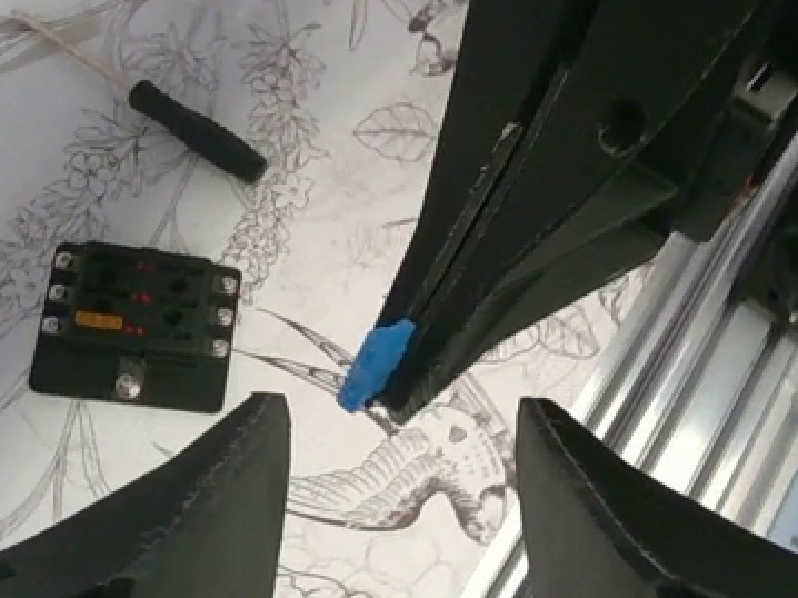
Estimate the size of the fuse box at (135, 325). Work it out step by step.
Real span ≈ 8.4 cm
Endpoints: (43, 314), (231, 338)
Span in pixels = √((231 − 43)² + (338 − 314)²) = 190 px
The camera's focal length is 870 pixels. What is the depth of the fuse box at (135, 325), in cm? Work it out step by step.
Distance = focal length × real span ÷ span in pixels = 870 × 8.4 ÷ 190 = 38.5 cm
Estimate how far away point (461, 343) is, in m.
0.180
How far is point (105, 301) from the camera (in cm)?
38.3
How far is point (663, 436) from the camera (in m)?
0.451
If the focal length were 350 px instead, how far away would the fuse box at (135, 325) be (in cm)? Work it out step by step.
Distance = focal length × real span ÷ span in pixels = 350 × 8.4 ÷ 190 = 15.5 cm
